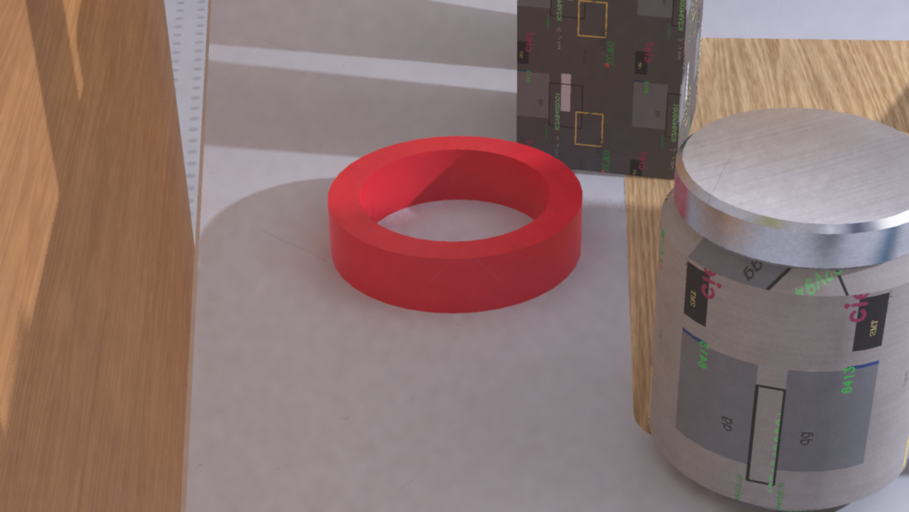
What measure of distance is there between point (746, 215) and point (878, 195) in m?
0.04

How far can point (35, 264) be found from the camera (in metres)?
0.64

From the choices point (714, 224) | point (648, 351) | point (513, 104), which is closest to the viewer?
point (714, 224)

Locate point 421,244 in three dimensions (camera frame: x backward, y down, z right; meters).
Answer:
(-0.563, -0.004, -0.012)

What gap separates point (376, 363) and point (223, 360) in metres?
0.06

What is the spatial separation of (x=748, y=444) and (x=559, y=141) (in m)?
0.24

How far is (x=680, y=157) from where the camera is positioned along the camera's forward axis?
449mm

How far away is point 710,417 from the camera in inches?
17.85

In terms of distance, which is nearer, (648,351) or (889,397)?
(889,397)

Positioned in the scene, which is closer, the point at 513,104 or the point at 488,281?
the point at 488,281

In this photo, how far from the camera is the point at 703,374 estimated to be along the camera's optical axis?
1.472 ft

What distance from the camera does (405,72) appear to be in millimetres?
756

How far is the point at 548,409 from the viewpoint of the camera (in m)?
0.51

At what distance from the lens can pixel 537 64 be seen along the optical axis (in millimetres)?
641

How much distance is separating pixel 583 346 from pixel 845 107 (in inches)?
9.46

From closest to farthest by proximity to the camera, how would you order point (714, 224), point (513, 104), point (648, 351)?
point (714, 224) < point (648, 351) < point (513, 104)

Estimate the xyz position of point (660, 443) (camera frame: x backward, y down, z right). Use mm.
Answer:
(-481, 60, 66)

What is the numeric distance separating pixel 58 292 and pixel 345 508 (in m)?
0.28

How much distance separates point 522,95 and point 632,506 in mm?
235

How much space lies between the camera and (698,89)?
0.73 meters

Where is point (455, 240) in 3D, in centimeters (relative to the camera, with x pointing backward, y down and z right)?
(-61.2, -0.7, 0.0)

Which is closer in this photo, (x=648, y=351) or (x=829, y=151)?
(x=829, y=151)

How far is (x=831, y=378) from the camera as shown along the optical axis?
0.43 m
